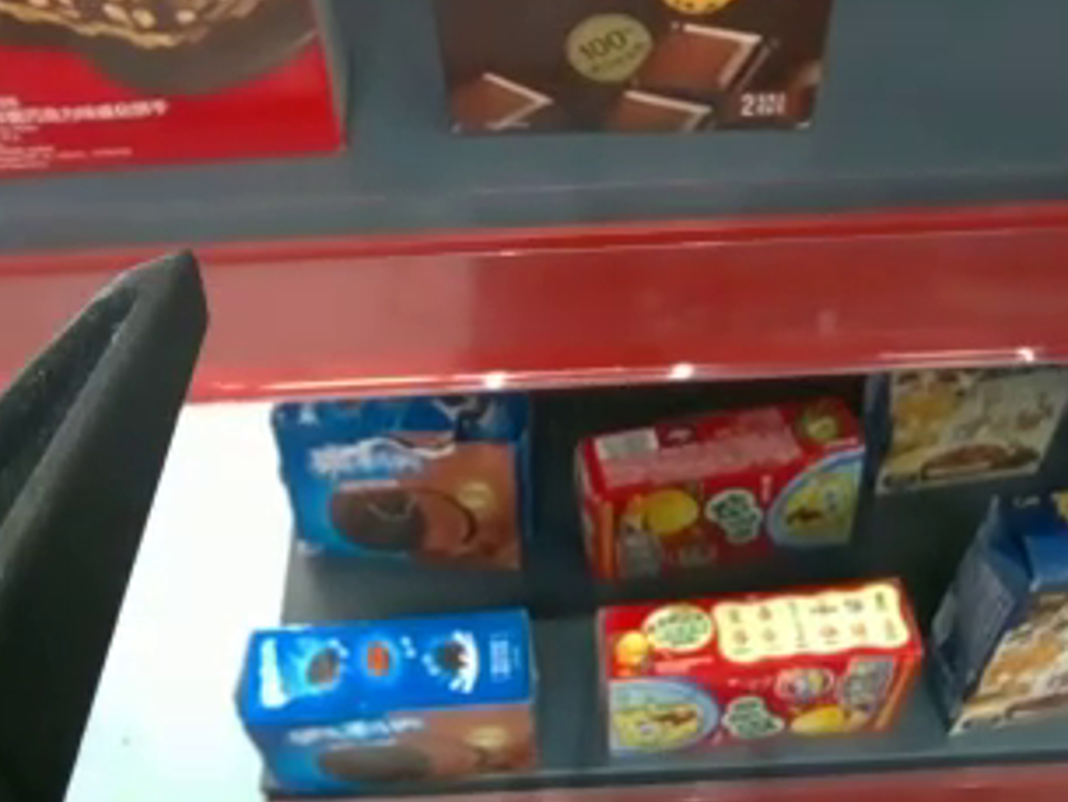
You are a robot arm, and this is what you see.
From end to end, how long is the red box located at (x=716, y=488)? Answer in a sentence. I make the red box located at (x=716, y=488) about 155 mm.
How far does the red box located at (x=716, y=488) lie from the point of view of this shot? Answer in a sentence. Its depth is about 624 mm.
